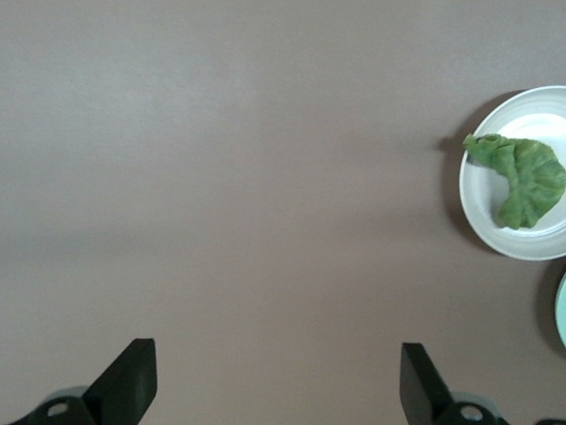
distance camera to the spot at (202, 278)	523 mm.
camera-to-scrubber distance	Not visible.
